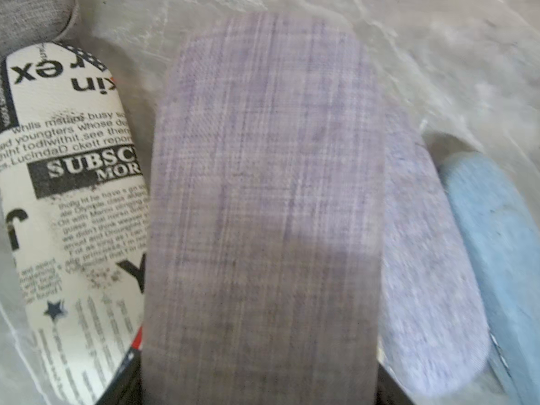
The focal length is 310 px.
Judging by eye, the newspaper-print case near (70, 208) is 5.1 inches from the camera.
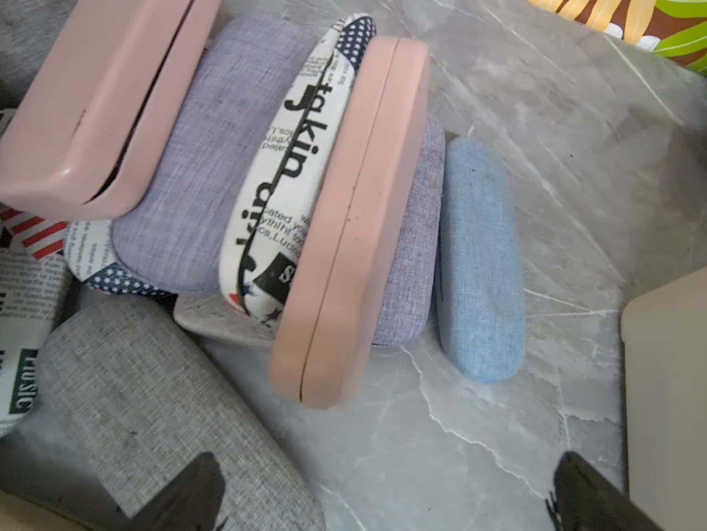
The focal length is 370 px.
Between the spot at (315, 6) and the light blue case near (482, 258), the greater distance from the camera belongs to the spot at (315, 6).
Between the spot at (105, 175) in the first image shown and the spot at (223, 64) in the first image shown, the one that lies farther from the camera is the spot at (105, 175) in the first image shown.
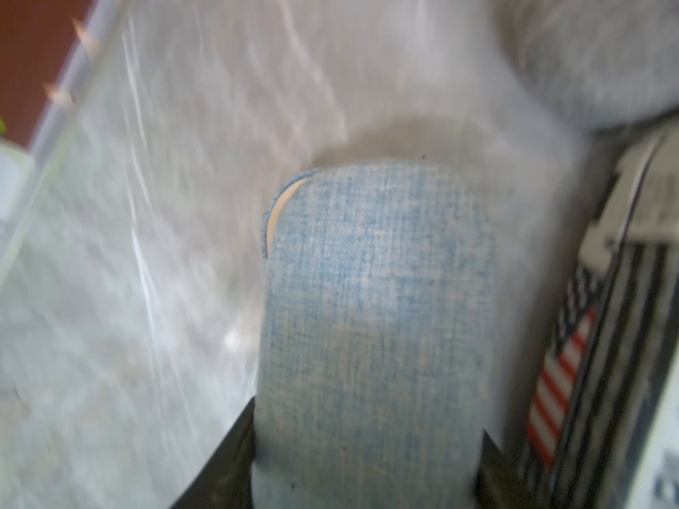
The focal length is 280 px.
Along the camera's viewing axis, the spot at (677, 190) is 2.4 inches out.
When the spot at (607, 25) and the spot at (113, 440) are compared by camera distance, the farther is the spot at (113, 440).
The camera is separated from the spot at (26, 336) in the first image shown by 5.9 inches.
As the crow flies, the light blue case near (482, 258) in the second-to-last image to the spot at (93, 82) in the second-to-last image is 8.4 inches.
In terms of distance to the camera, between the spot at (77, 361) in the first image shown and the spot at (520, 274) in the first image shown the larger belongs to the spot at (520, 274) in the first image shown.
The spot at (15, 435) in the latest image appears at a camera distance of 5.2 inches.
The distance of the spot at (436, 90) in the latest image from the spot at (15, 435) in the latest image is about 8.6 inches.
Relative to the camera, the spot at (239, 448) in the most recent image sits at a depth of 2.4 inches.
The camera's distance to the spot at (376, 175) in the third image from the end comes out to 2.9 inches.
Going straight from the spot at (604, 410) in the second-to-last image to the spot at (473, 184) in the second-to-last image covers 7.0 inches.
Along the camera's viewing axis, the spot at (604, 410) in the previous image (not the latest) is 9.8 inches out.
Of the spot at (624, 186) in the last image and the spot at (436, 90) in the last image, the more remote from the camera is the spot at (436, 90) in the last image.
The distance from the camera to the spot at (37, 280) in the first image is 4.8 inches.
